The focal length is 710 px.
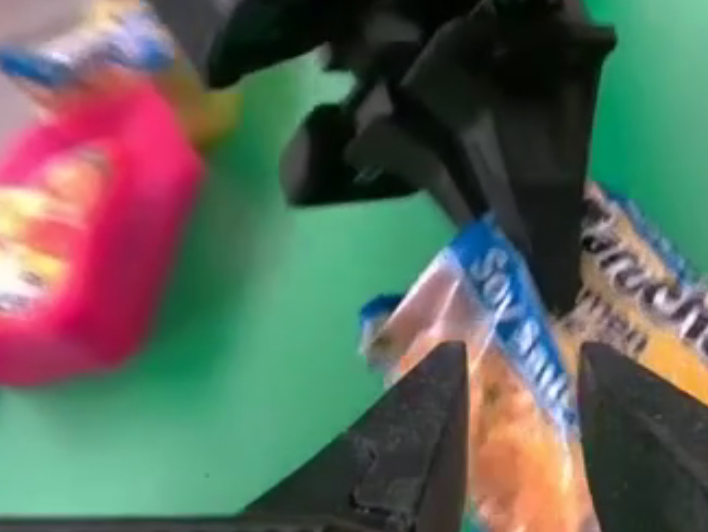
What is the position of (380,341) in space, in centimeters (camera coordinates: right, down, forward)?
(0.8, 2.2, 20.6)

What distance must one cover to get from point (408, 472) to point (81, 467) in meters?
0.369

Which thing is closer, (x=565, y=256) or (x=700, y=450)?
(x=700, y=450)

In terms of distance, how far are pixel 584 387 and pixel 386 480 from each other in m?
0.043

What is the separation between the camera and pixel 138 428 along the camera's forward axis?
1.282 feet

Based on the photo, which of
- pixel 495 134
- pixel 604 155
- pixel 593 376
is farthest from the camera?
pixel 604 155

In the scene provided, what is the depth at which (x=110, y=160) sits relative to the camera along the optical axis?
434mm

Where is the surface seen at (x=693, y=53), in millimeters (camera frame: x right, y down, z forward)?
(178, -112, 346)

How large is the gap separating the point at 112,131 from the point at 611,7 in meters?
0.342

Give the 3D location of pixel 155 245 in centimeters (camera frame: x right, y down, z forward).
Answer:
(-11.9, -1.3, 45.3)

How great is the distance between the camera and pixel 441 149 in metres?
0.209

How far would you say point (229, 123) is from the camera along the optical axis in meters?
0.536

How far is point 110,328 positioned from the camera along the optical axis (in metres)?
0.412

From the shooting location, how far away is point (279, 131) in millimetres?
498

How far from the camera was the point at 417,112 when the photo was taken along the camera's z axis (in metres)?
0.206

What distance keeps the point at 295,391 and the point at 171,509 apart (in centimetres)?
7.7

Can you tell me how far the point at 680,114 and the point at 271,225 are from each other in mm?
243

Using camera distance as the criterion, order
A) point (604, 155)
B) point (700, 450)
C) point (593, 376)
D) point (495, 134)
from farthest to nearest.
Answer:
point (604, 155) > point (495, 134) > point (593, 376) > point (700, 450)

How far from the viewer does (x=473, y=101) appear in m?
0.188

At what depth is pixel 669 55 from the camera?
13.92 inches

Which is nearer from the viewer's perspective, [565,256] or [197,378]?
[565,256]

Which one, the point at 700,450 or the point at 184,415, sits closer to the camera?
the point at 700,450

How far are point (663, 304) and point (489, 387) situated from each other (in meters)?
0.050
